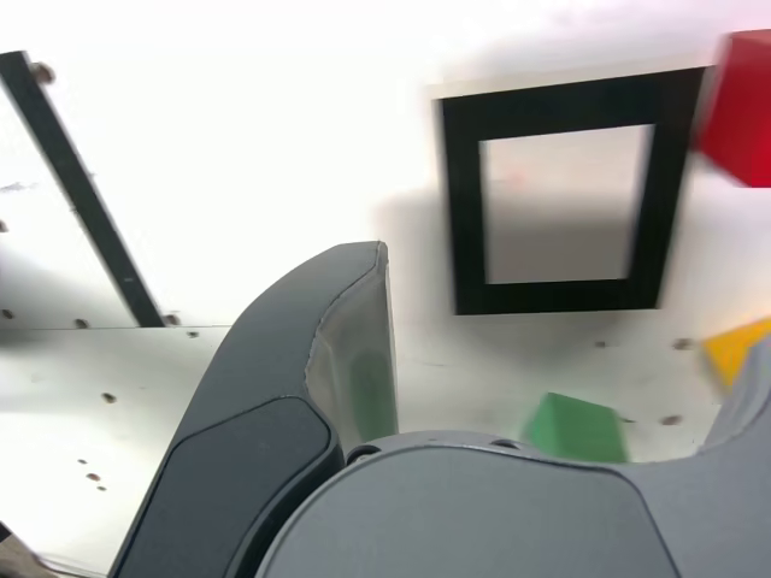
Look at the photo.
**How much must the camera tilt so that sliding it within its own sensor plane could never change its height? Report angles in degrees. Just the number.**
35

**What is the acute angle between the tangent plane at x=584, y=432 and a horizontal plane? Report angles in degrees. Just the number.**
89

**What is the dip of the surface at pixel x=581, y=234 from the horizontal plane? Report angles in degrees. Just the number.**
0

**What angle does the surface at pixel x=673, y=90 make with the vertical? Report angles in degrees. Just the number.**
89

